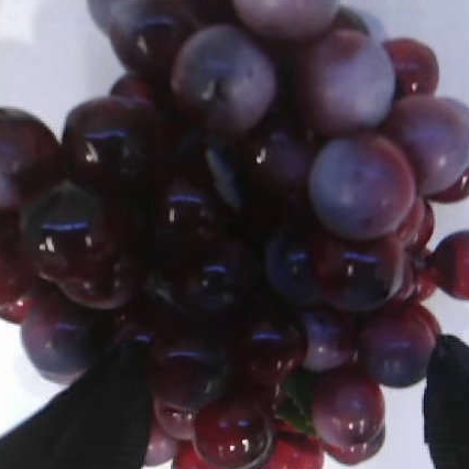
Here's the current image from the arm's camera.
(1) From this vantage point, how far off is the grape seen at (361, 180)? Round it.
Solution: approximately 9 cm
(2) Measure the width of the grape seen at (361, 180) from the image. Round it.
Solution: approximately 2 cm
